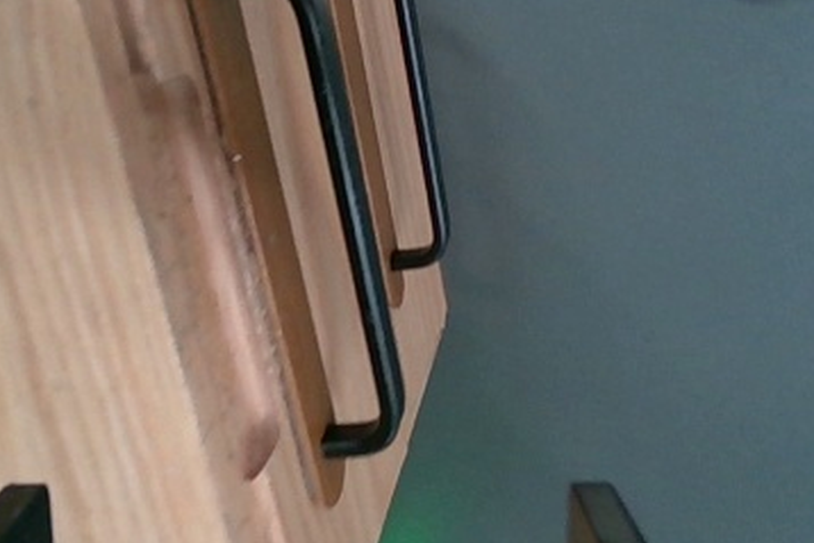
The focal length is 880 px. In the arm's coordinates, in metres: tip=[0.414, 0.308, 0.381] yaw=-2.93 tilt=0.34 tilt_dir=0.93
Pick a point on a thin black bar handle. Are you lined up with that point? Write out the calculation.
Thin black bar handle: at (344, 198)
Where the gripper would land: (515, 60)
Offset right in the image ≈ -0.026 m
Offset up in the image ≈ 0.012 m (measured parallel to the ground, though from here the point appears below the landing spot)
Image right, in the arm's axes = (cos(yaw), sin(yaw)) = (cos(-2.93), sin(-2.93)) = (-0.978, -0.210)
Image up, in the arm's axes = (-sin(yaw), cos(yaw)) = (0.210, -0.978)
Move = offset right × image right + offset up × image up = -0.026 × (-0.978, -0.210) + 0.012 × (0.210, -0.978) = (0.028, -0.006) m
New position = tip + move = (0.414, 0.308) + (0.028, -0.006) = (0.442, 0.302) m
Length of the move = √(0.028² + (-0.006)²) = 0.029 m
Lined up (within 0.02 m)? 0.029 ≥ 0.02, so no
